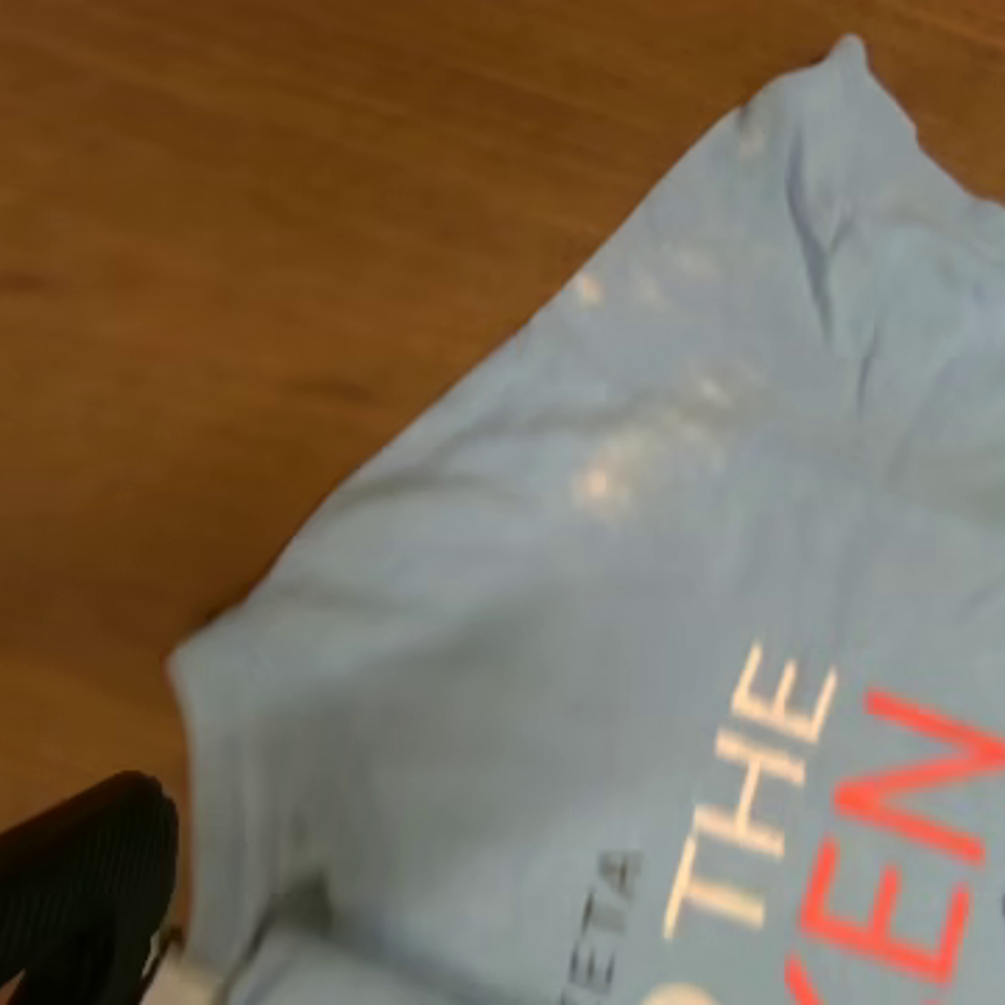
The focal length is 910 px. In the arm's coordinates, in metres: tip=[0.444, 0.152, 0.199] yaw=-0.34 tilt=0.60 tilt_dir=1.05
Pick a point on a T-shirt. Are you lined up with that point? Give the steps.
T-shirt: pixel (657, 693)
Going straight down, the gripper lands at: (527, 690)
Error right in the picture ≈ 0.043 m
Error up in the picture ≈ -0.001 m
Picture right, in the arm's axes = (cos(yaw), sin(yaw)) = (cos(-0.34), sin(-0.34)) = (0.943, -0.333)
Picture up, in the arm's axes = (-sin(yaw), cos(yaw)) = (0.333, 0.943)
Move = error right · picture right + error up · picture up = 0.043 · (0.943, -0.333) + (-0.001) · (0.333, 0.943) = (0.040, -0.015) m
New position = tip + move = (0.444, 0.152) + (0.040, -0.015) = (0.484, 0.137) m
Distance to move = √(0.040² + (-0.015)²) = 0.043 m
Lined up (within 0.02 m)? 0.043 ≥ 0.02, so no
